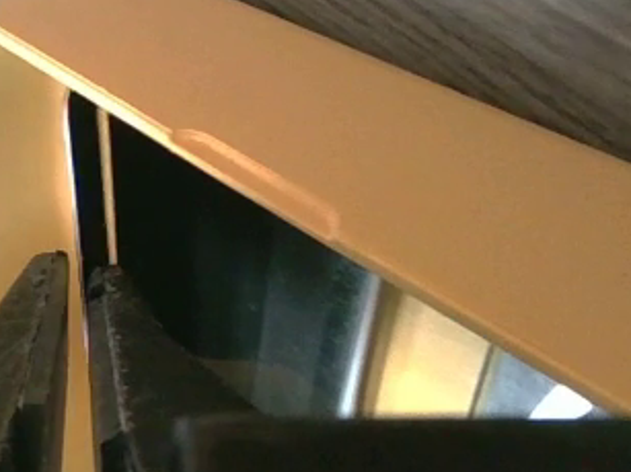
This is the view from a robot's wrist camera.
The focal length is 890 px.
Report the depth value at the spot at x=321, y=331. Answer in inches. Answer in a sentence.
The spot at x=321, y=331 has a depth from the camera of 6.0 in.
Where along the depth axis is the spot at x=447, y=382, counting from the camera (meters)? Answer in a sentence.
From the lens, the spot at x=447, y=382 is about 0.145 m away.
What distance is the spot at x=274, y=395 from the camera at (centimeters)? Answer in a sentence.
Measured from the camera, the spot at x=274, y=395 is 16.4 cm away.
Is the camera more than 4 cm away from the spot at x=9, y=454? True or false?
True
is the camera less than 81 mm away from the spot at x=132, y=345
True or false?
False
